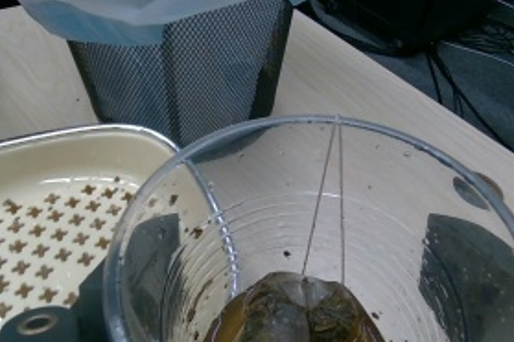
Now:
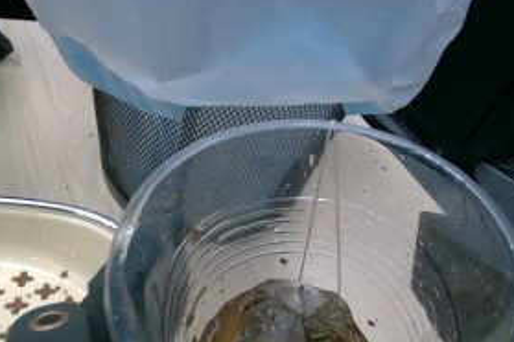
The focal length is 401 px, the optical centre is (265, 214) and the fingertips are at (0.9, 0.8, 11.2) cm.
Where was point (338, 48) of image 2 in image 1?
out of view
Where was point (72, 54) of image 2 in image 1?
[51, 15]
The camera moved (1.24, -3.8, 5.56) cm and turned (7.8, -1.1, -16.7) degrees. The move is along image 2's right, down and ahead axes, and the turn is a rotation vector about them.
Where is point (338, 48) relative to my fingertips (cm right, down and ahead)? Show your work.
Match in image 1: out of view, so can't triangulate
Estimated depth ≈ 17.4 cm
Right of the camera = (x − centre x) × depth / focal length = (338 − 265) × 17.4 / 401 = 3.2 cm
Down from the camera = (y − centre y) × depth / focal length = (48 − 214) × 17.4 / 401 = -7.2 cm
Offset = (right, down, depth) − fingertips = (3.2, -7.2, 17.4) − (0.9, 0.8, 11.2) = (2.3, -8.0, 6.2) cm
Between the fingers? no
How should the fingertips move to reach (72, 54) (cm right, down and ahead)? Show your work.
Match in image 1: (51, 15)
Lens distortion: small
With the camera's turn undone = (51, 15) rotated by (-7.8, 1.1, 16.7) degrees = (127, 33)
Disparity in x = 127 − 72 = 55 px
Pixels from centre = 127 − 265 = -138 px
Depth = (focal length × move right − pixels from centre × move ahead) / disparity = (401 × 1.24 − (-138) × 5.56) / 55 = (497.24 − (-767.28)) / 55 = 1264.52 / 55 = 23.0 cm
Right of the camera = (x − centre x) × depth / focal length = (72 − 265) × 23.0 / 401 = -11.1 cm
Down from the camera = (y − centre y) × depth / focal length = (54 − 214) × 23.0 / 401 = -9.2 cm
Offset = (right, down, depth) − fingertips = (-11.1, -9.2, 23.0) − (0.9, 0.8, 11.2) = (-12.0, -10.0, 11.8) cm
Between the fingers? no
